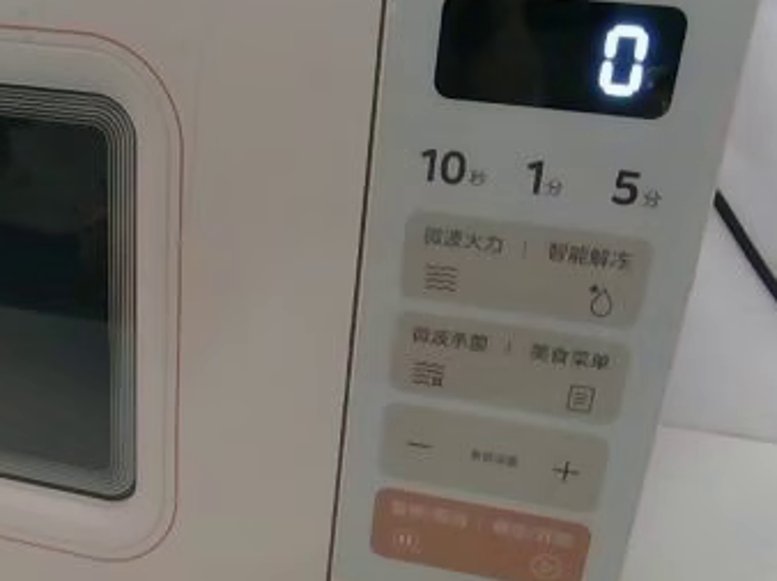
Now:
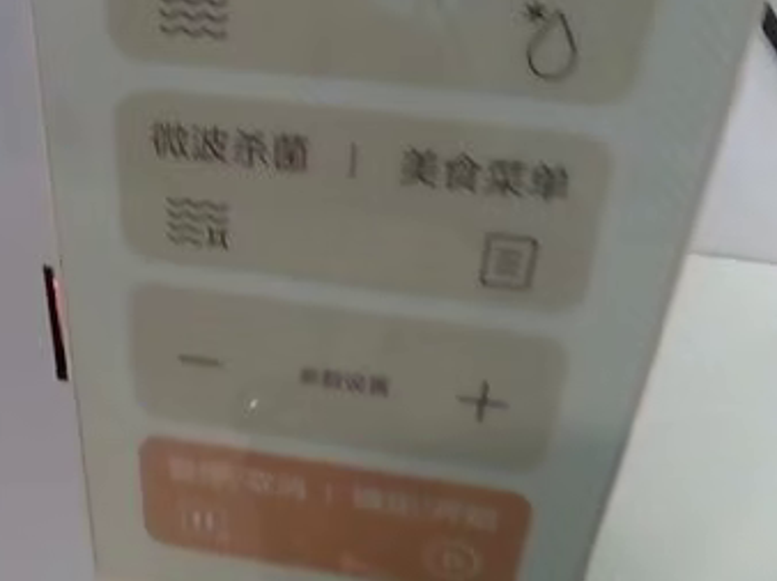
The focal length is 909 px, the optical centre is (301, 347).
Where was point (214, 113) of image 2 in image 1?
[445, 323]
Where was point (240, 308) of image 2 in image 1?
[444, 417]
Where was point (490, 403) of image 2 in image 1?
[570, 472]
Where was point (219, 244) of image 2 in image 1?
[437, 384]
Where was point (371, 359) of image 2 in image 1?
[509, 446]
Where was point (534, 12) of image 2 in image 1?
[594, 288]
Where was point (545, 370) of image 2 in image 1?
[598, 454]
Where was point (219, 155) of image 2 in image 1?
[444, 342]
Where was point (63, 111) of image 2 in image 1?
[371, 318]
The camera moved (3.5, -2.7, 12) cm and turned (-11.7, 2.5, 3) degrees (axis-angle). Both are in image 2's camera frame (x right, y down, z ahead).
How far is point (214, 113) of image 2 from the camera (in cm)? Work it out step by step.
Same point in image 1: (445, 323)
Lens distortion: small
Without the rotation = (445, 323) rotated by (11.7, -2.5, -3) degrees = (401, 128)
Disparity in x = 401 − 214 = 187 px
Pixels from centre = 401 − 301 = 100 px
Depth = (focal length × move right − pixels from centre × move ahead) ÷ disparity = (909 × 3.5 − 100 × 12) ÷ 187 = (3181.5 − 1200) ÷ 187 = 1981.5 ÷ 187 = 10.6 cm
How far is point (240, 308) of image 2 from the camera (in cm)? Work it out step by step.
Same point in image 1: (444, 417)
Lens distortion: small
Without the rotation = (444, 417) rotated by (11.7, -2.5, -3) degrees = (403, 224)
Disparity in x = 403 − 240 = 163 px
Pixels from centre = 403 − 301 = 102 px
Depth = (focal length × move right − pixels from centre × move ahead) ÷ disparity = (909 × 3.5 − 102 × 12) ÷ 163 = (3181.5 − 1224) ÷ 163 = 1957.5 ÷ 163 = 12.0 cm
